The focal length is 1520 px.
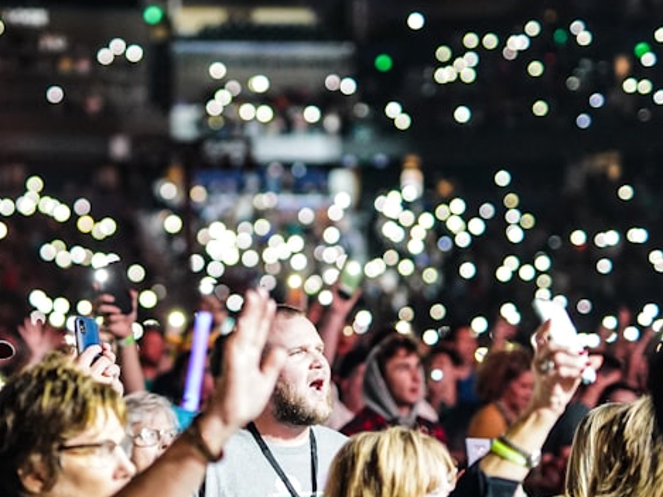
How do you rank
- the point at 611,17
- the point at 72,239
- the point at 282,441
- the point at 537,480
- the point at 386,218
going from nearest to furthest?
the point at 282,441, the point at 537,480, the point at 72,239, the point at 386,218, the point at 611,17

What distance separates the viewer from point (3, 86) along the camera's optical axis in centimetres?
3220

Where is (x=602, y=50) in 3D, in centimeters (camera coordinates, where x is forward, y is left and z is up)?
(3213, -562, 413)

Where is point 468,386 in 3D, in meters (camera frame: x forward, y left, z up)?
(11.08, -0.98, -0.99)

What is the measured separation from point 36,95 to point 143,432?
93.0ft

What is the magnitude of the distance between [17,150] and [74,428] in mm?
28826

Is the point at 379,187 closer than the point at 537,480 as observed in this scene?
No

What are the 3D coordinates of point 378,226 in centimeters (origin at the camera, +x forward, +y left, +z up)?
(2892, -88, 42)

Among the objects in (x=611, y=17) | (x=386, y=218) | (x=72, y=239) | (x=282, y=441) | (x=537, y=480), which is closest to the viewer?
(x=282, y=441)

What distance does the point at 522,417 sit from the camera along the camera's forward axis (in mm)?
2981

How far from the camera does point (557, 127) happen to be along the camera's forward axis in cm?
3078

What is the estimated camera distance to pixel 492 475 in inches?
117

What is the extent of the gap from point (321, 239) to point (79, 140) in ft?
21.0

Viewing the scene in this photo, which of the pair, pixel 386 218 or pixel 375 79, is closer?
pixel 386 218

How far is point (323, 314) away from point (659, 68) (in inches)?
832

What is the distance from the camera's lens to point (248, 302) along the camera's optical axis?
2605 mm

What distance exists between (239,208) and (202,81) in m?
5.79

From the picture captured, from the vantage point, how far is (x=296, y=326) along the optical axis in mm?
4760

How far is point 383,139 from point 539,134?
3272 mm

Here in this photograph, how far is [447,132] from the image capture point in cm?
3169

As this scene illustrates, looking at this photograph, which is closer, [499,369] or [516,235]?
[499,369]

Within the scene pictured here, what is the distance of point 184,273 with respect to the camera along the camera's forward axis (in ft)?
84.1

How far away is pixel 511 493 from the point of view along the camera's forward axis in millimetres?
2992
